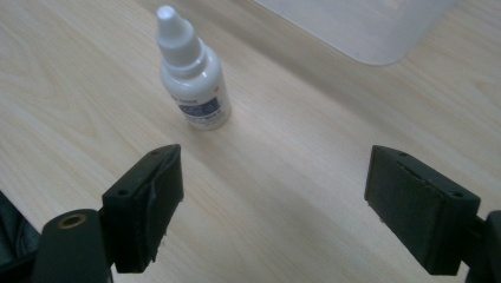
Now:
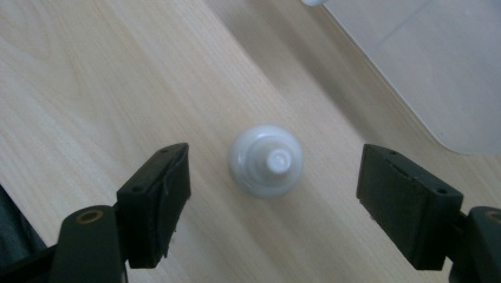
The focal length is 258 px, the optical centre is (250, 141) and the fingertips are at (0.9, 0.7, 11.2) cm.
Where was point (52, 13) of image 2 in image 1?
[32, 43]
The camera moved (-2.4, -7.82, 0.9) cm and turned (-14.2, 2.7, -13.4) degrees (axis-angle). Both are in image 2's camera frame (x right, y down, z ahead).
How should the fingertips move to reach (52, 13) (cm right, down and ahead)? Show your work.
Match in image 1: (32, 43)
Lens distortion: small
Without the rotation = (32, 43) rotated by (14.2, -2.7, 13.4) degrees = (13, -111)
Disparity in y = -111 − 13 = -124 px
Pixels from centre = -111 − 141 = -252 px
Depth = (focal length × move down − pixels from centre × move ahead) ÷ disparity = (258 × (-7.82) − (-252) × 0.9) ÷ (-124) = (-2017.56 − (-226.8)) ÷ (-124) = -1790.76 ÷ (-124) = 14.4 cm
Right of the camera = (x − centre x) × depth ÷ focal length = (52 − 250) × 14.4 ÷ 258 = -11.1 cm
Down from the camera = (y − centre y) × depth ÷ focal length = (13 − 141) × 14.4 ÷ 258 = -7.1 cm
Offset = (right, down, depth) − fingertips = (-11.1, -7.1, 14.4) − (0.9, 0.7, 11.2) = (-12.0, -7.8, 3.2) cm
Between the fingers? no
